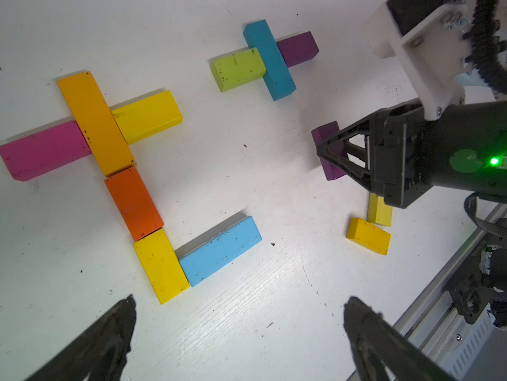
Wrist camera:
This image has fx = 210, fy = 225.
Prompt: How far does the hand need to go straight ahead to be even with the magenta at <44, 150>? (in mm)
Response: 116

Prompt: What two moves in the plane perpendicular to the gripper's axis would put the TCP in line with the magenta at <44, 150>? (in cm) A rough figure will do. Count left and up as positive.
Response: (+17, +3)

